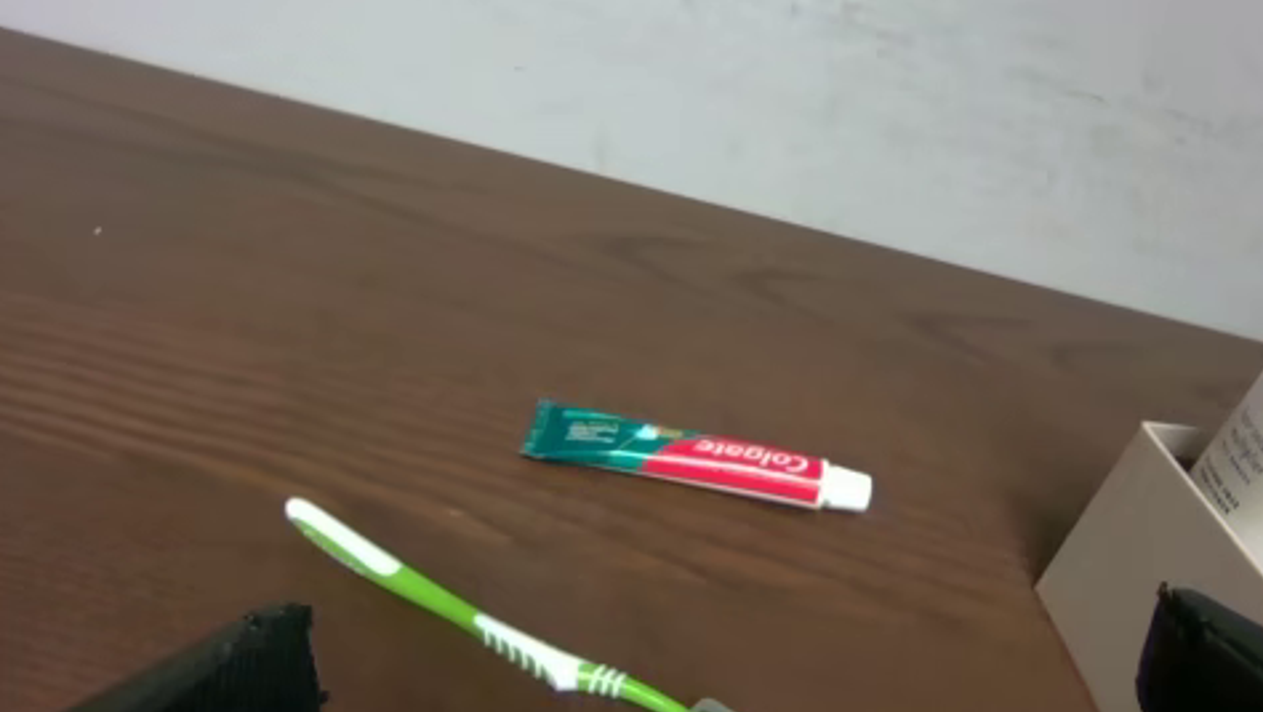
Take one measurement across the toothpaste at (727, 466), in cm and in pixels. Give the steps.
Physical size ≈ 14.5 cm
Opposite edges: (532, 428), (869, 495)
Size in pixels = √((869 − 532)² + (495 − 428)²) = 344 px
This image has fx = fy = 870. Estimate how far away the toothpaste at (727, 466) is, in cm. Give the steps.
Distance = focal length × physical size ÷ size in pixels = 870 × 14.5 ÷ 344 = 36.7 cm
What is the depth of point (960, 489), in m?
0.413
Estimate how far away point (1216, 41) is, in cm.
54.5
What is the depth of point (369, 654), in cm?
26.9
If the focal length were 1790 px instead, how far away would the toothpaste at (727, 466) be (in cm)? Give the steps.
Distance = focal length × physical size ÷ size in pixels = 1790 × 14.5 ÷ 344 = 75.5 cm
